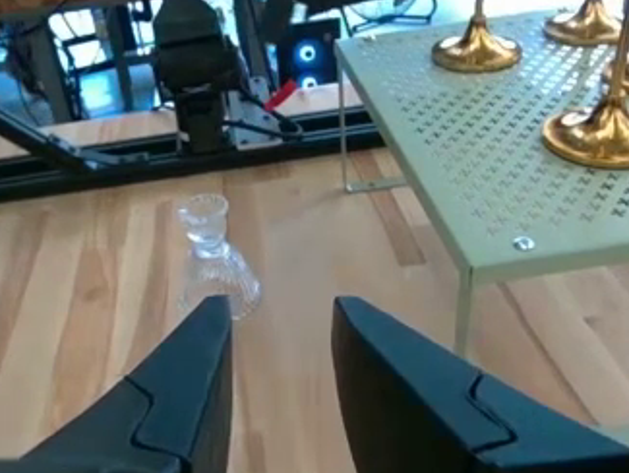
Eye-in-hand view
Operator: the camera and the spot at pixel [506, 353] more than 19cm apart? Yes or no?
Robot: Yes
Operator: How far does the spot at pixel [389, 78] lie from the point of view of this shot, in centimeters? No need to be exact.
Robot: 48cm
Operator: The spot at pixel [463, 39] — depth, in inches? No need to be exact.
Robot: 20in
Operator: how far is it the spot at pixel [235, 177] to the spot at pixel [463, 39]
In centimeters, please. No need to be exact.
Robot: 28cm
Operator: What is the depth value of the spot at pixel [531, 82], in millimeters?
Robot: 460mm
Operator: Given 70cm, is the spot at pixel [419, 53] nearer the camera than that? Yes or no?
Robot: Yes
